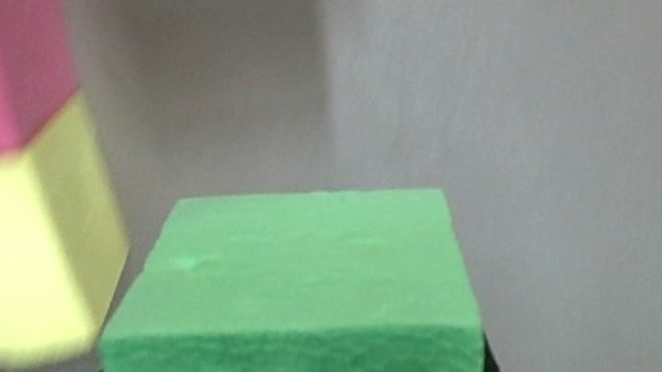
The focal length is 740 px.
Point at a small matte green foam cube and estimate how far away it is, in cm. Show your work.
Position in the image: (290, 348)
Opposite edges: (103, 358), (481, 358)
Size in the image = 481 − 103 = 378 px
True size ≈ 5.8 cm
Depth = focal length × true size / size in the image = 740 × 5.8 / 378 = 11.4 cm
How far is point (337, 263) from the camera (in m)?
0.132
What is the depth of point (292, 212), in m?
0.154
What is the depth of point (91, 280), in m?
0.229
